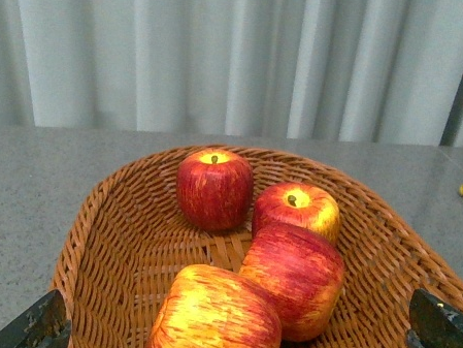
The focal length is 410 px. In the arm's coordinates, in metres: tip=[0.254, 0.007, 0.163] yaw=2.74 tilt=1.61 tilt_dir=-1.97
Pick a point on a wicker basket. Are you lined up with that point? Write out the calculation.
Wicker basket: at (106, 255)
Where the gripper would land if lowered vertically: below the image
Error right in the image ≈ -0.068 m
Error up in the image ≈ 0.171 m
Image right, in the arm's axes = (cos(yaw), sin(yaw)) = (cos(2.74), sin(2.74)) = (-0.920, 0.391)
Image up, in the arm's axes = (-sin(yaw), cos(yaw)) = (-0.391, -0.920)
Move = error right × image right + error up × image up = -0.068 × (-0.920, 0.391) + 0.171 × (-0.391, -0.920) = (-0.004, -0.184) m
Goal = tip + move = (0.254, 0.007) + (-0.004, -0.184) = (0.250, -0.177) m
Distance to move = √((-0.004)² + (-0.184)²) = 0.184 m
Lined up (within 0.02 m)? 0.184 ≥ 0.02, so no
